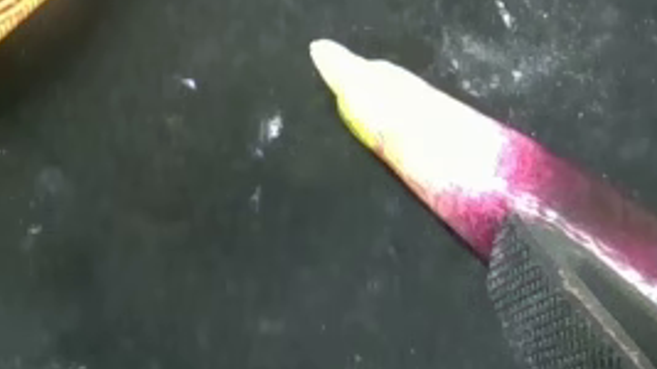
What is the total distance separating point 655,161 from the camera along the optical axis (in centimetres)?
32.9

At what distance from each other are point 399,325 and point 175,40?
0.440 feet

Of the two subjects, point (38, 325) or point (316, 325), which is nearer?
point (38, 325)

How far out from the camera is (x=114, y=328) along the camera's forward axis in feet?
0.872

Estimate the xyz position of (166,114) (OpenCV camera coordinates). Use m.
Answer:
(-0.060, -0.026, 0.296)

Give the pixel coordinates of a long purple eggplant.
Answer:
(542, 210)

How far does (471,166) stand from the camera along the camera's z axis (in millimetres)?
280

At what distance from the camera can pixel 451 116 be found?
0.289 metres

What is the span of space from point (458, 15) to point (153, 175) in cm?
13.3

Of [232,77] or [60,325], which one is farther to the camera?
[232,77]

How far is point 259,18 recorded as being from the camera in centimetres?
31.6

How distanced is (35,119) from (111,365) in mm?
96

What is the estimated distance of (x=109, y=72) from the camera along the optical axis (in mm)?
297

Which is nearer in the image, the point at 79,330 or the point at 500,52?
the point at 79,330

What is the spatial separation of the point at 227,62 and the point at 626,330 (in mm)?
227

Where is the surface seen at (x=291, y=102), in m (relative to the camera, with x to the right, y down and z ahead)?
(-0.015, -0.030, 0.308)

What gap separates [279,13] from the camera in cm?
31.9

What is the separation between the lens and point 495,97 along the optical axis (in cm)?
32.5
